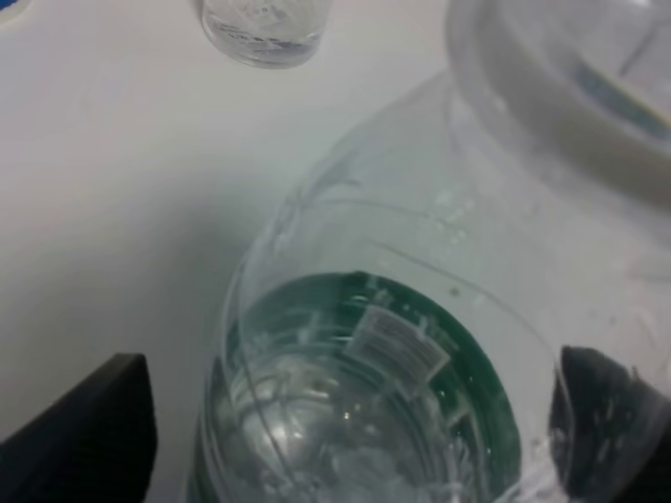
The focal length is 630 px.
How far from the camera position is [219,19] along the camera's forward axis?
0.857 feet

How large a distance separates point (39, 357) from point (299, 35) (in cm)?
16.9

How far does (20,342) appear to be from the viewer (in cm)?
17.2

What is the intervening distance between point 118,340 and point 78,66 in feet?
0.39

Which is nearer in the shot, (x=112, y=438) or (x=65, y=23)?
(x=112, y=438)

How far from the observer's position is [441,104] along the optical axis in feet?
0.95

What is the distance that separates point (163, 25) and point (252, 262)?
12.4 cm

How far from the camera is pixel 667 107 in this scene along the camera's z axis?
33.4 cm

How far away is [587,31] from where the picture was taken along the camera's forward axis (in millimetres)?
351

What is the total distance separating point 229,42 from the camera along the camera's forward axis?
0.867 feet

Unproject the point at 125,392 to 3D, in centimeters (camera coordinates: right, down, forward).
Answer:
(-3.4, 2.3, 10.5)

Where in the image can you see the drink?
(367, 356)

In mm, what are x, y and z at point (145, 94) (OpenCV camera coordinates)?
(-71, -61, 241)

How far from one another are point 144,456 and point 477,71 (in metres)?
0.26

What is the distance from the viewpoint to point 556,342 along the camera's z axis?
0.22 metres

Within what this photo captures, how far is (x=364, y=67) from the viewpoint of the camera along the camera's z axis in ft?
0.95

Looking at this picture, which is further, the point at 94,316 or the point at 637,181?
the point at 637,181

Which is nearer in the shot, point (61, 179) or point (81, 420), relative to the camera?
point (81, 420)
